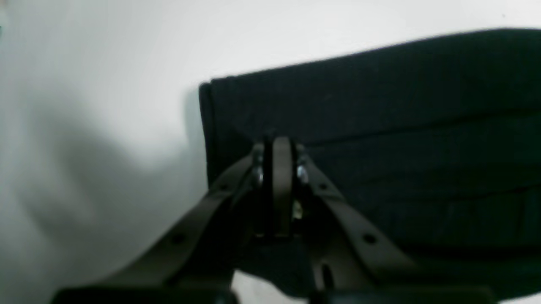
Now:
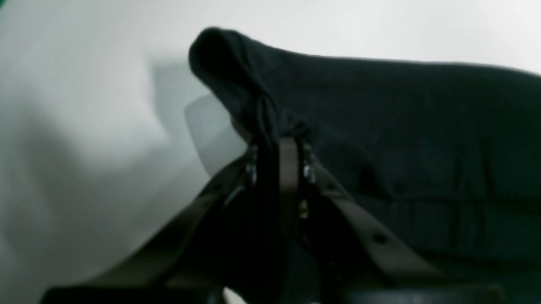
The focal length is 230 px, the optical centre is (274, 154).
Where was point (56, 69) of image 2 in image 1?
[62, 87]
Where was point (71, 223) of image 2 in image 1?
[109, 221]
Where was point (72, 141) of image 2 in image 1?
[92, 150]
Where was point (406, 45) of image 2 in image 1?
out of view
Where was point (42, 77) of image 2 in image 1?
[52, 97]
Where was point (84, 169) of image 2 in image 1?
[108, 173]
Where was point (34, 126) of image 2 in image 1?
[58, 142]
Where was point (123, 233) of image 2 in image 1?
[152, 223]
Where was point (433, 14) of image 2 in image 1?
out of view
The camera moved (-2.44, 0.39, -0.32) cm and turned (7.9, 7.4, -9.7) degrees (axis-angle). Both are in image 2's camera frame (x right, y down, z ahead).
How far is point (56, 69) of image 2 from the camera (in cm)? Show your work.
Match in image 1: (62, 87)
Lens distortion: small
Without the rotation = (62, 87) rotated by (-7.9, -7.4, 9.7) degrees = (25, 73)
Shift in x = 25 - 56 = -31 px
Pixels from centre = 25 - 274 = -249 px
Depth = (focal length * move right - pixels from centre * move ahead) / shift = (230 * (-2.44) - (-249) * (-0.32)) / (-31) = (-561.2 - 79.68) / (-31) = -640.88 / (-31) = 20.7 cm
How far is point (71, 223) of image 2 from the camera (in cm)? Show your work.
Match in image 1: (109, 221)
Lens distortion: small
Without the rotation = (109, 221) rotated by (-7.9, -7.4, 9.7) degrees = (36, 230)
Shift in x = 36 - 71 = -35 px
Pixels from centre = 36 - 274 = -238 px
Depth = (focal length * move right - pixels from centre * move ahead) / shift = (230 * (-2.44) - (-238) * (-0.32)) / (-35) = (-561.2 - 76.16) / (-35) = -637.36 / (-35) = 18.2 cm
